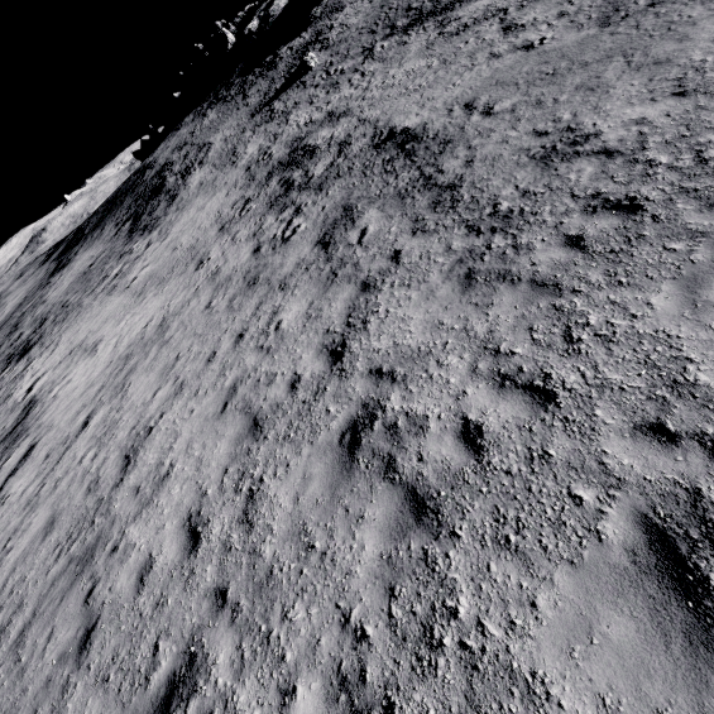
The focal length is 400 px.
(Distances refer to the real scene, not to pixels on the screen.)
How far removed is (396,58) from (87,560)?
3086cm

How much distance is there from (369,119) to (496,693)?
22878 mm

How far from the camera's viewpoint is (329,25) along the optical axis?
42.7m

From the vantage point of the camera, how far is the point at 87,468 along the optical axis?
1047 centimetres

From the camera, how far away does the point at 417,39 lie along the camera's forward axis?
26212 mm

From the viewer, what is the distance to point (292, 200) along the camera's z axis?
60.6 feet

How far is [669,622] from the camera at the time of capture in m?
3.30

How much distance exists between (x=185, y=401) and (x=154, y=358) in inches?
167

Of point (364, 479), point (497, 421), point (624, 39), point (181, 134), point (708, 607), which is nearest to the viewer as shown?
point (708, 607)

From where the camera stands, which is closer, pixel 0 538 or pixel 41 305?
pixel 0 538

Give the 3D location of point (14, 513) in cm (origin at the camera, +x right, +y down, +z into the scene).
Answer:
(-916, 418, 1081)

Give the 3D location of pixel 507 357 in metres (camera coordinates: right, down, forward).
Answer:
(2.23, 0.00, 6.03)

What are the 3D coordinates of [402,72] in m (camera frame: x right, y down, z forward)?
(2.64, -16.56, 23.38)

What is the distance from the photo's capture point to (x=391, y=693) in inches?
154

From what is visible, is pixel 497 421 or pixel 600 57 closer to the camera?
pixel 497 421

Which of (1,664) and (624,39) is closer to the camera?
(1,664)

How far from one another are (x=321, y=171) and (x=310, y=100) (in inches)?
675

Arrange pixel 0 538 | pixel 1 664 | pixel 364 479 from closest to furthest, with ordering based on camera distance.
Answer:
pixel 364 479 → pixel 1 664 → pixel 0 538

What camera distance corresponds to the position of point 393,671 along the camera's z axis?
403 cm

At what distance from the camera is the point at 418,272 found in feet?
29.3

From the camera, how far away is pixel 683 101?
8.34 m

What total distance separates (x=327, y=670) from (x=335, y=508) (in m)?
1.82

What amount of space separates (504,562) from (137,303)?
20.9m
